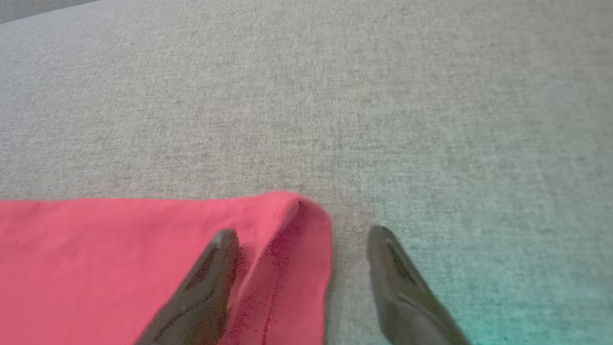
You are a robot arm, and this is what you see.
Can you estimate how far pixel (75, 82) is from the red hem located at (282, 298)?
6.1 inches
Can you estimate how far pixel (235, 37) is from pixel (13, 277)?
5.1 inches
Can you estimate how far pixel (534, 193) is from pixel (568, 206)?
0.3 inches
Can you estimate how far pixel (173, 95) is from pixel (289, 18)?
2.6 inches
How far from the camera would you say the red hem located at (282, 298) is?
3.7 inches
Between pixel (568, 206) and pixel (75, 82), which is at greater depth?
Pixel (75, 82)
